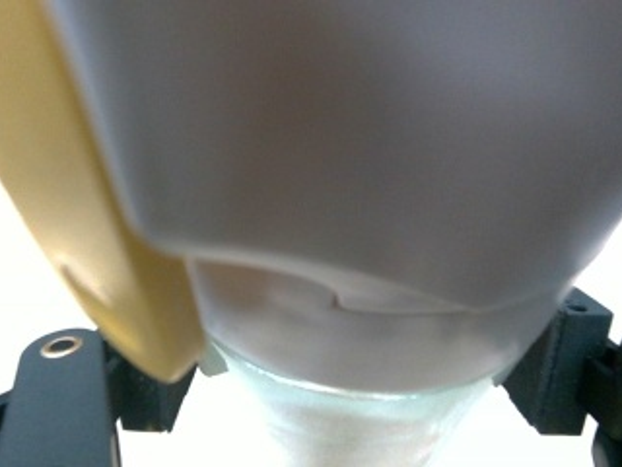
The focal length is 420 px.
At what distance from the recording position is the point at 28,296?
30.0cm

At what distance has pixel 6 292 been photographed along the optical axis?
0.302 m

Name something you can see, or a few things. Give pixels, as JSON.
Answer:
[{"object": "white-lidded jar", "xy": [374, 146]}]

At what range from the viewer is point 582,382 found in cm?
7.9

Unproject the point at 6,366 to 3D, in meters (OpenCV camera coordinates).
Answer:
(-0.187, 0.082, 0.253)

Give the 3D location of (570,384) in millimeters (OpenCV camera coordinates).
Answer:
(48, 28, 80)

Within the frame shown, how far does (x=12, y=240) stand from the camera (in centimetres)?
34.9

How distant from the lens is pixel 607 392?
74mm

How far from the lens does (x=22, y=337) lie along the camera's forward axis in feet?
0.888

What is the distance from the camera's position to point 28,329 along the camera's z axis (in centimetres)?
27.7

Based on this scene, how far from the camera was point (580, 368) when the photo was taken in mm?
79
